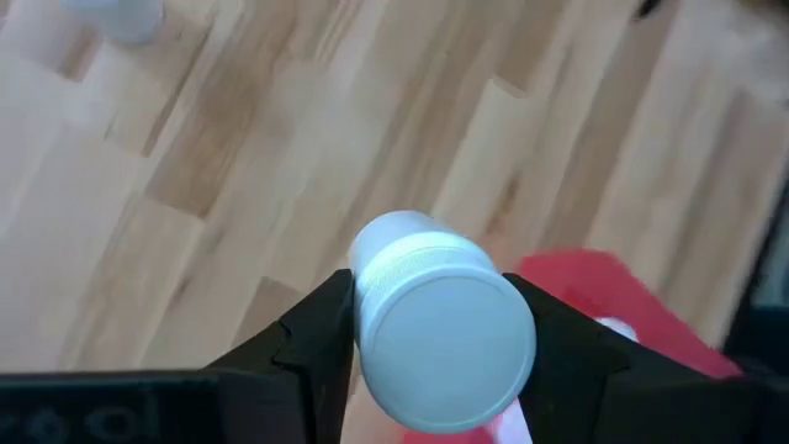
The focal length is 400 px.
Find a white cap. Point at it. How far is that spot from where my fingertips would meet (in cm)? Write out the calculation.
Where the fingertips would meet: at (434, 296), depth: about 11.0 cm
White cap: at (445, 321), depth: about 7.7 cm
Forward = object depth - fingertip depth = 7.7 - 11.0 = -3.3 cm
Right of the fingertips: about -0.1 cm
Down from the fingertips: about -0.1 cm
Distance = sqrt(forward^2 + right^2 + down^2) = sqrt((-3.3)^2 + (-0.1)^2 + (-0.1)^2) = 3.3 cm
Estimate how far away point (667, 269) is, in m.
0.347
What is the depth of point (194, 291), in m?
0.243
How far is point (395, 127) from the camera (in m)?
0.272
